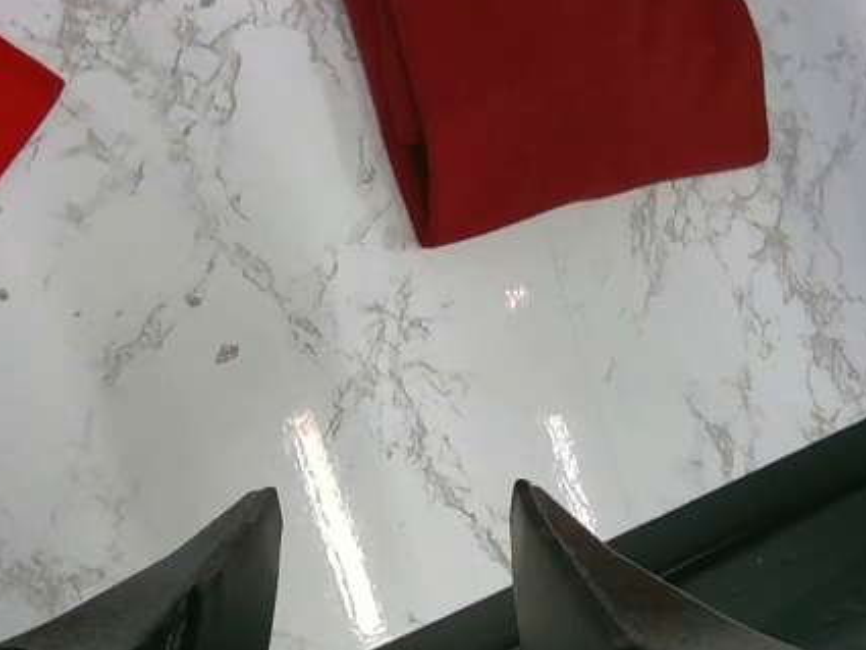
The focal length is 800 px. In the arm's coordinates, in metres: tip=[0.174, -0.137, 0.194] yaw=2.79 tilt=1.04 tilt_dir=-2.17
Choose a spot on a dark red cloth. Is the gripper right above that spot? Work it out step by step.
Dark red cloth: pixel (559, 60)
Spot straight below the gripper: (221, 503)
Gap right in the picture ≈ 0.141 m
Gap up in the picture ≈ 0.199 m
Picture right, in the arm's axes = (cos(yaw), sin(yaw)) = (cos(2.79), sin(2.79)) = (-0.939, 0.344)
Picture up, in the arm's axes = (-sin(yaw), cos(yaw)) = (-0.344, -0.939)
Move = gap right × picture right + gap up × picture up = 0.141 × (-0.939, 0.344) + 0.199 × (-0.344, -0.939) = (-0.201, -0.138) m
Target = tip + move = (0.174, -0.137) + (-0.201, -0.138) = (-0.027, -0.275) m
Length of the move = √((-0.201)² + (-0.138)²) = 0.244 m
Lined up (within 0.02 m)? 0.244 ≥ 0.02, so no
